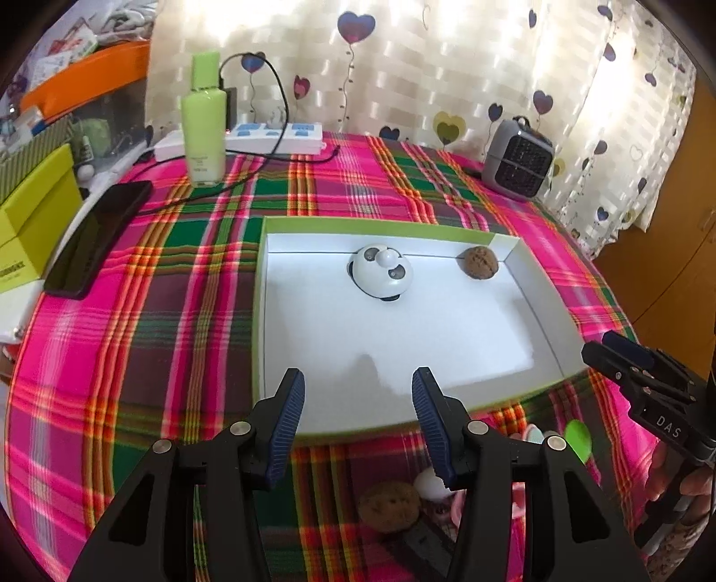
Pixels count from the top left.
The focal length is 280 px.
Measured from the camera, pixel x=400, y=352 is 17.6 cm away.
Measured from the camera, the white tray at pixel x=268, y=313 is 17.3 cm away.
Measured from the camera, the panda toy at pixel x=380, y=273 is 19.0 cm away.
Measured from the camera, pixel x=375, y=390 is 15.6 cm away.
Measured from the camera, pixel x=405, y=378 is 16.5 cm away.
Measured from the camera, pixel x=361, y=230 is 20.3 cm away.
